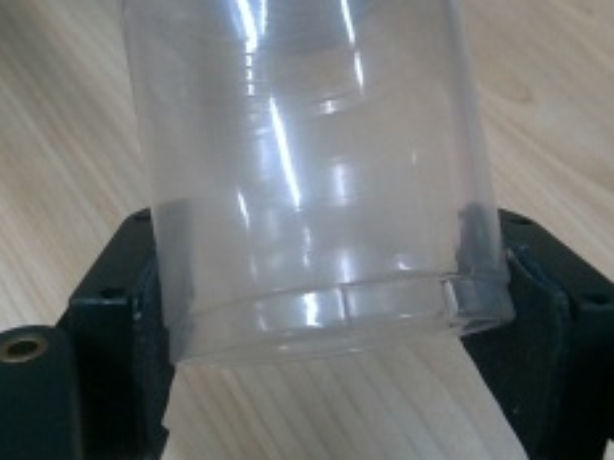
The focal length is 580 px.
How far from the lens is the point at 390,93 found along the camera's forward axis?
0.075 meters

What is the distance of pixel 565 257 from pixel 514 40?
0.195 meters

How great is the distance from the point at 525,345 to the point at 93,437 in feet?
0.198

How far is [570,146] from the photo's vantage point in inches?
9.22

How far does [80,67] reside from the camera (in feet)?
0.681

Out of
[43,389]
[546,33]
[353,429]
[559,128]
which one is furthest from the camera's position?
[546,33]

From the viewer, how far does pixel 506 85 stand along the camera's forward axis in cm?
24.1

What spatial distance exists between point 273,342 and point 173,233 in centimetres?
2.0

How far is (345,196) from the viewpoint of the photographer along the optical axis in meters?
0.072

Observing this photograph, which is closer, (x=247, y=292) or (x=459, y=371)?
(x=247, y=292)

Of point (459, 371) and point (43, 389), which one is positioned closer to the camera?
point (43, 389)

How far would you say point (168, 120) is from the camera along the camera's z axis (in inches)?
3.05

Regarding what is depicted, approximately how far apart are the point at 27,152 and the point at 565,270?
174mm

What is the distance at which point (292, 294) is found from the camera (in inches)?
2.76

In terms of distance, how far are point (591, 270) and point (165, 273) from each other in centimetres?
5.8

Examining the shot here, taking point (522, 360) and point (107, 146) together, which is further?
point (107, 146)

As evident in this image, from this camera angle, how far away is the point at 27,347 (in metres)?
0.067

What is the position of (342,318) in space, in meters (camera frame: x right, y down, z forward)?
(0.004, 0.011, 0.070)

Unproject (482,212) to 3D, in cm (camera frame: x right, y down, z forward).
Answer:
(2.4, -0.2, 8.1)

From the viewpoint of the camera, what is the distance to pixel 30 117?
0.196 meters

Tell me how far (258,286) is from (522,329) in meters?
0.039

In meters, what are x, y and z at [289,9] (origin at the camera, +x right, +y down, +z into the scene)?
(-0.002, -0.028, 0.073)

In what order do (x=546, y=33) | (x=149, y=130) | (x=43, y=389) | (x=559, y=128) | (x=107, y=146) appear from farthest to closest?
(x=546, y=33)
(x=559, y=128)
(x=107, y=146)
(x=149, y=130)
(x=43, y=389)
